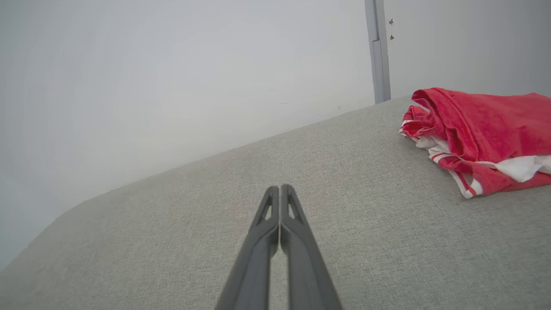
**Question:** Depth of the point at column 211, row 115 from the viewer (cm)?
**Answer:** 63.1cm

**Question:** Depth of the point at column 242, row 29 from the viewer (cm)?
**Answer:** 52.5cm

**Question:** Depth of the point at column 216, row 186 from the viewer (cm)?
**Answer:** 35.0cm

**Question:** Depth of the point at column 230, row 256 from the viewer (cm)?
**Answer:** 23.2cm

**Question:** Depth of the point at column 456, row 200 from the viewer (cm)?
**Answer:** 19.8cm

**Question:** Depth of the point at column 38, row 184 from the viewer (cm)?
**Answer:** 70.8cm

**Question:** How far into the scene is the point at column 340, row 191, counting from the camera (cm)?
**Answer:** 25.3cm

